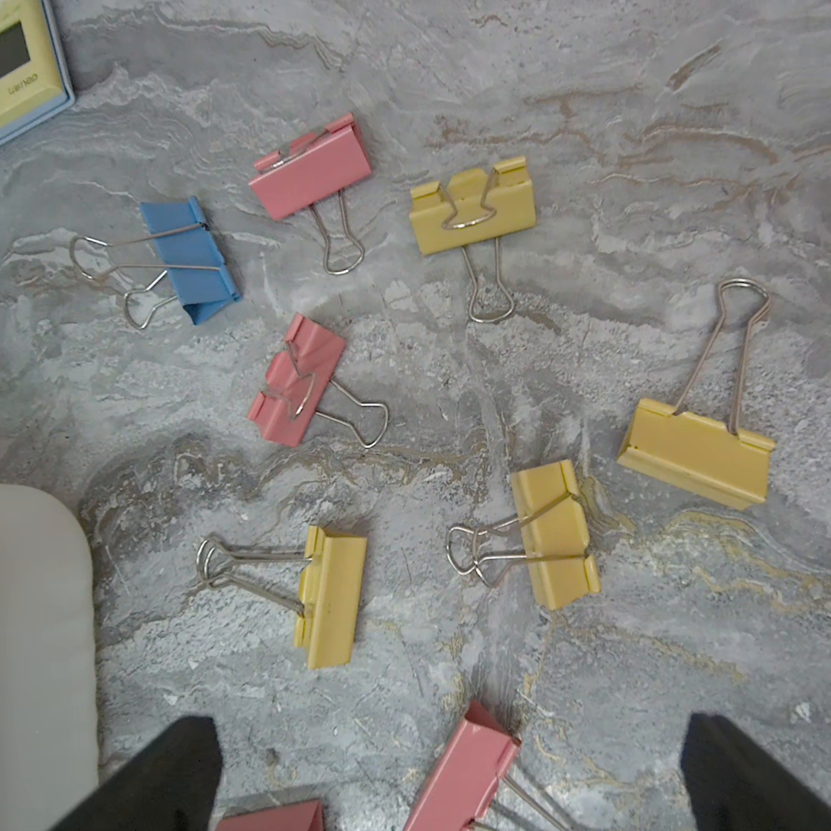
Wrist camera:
Not the pixel distance, the real one: how far is the pink clip at (324, 161) from the blue clip at (191, 263)? (in cm)
7.5
Which of the blue clip at (191, 263) or the yellow binder clip at (680, 448) is the shorter distance from the camera?
yellow binder clip
Check the length of the pink clip at (324, 161). (in cm)
5.1
